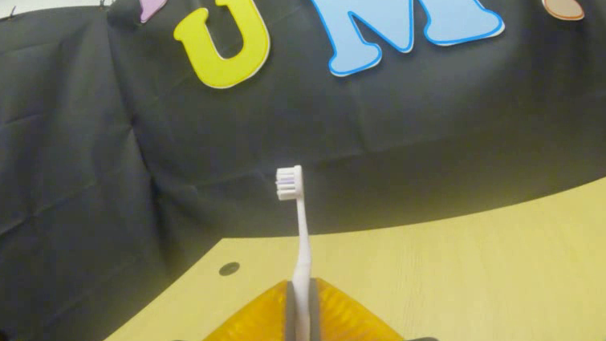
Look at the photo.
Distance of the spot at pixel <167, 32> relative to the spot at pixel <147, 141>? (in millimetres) Approximately 462 mm.
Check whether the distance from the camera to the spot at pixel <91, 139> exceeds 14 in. yes
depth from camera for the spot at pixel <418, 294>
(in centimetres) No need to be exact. The depth is 31 cm.
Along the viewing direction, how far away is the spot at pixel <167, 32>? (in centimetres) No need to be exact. Roughly 61 cm.
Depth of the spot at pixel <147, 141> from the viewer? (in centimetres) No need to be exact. It's roughly 84 cm from the lens.
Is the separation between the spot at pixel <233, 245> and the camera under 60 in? yes
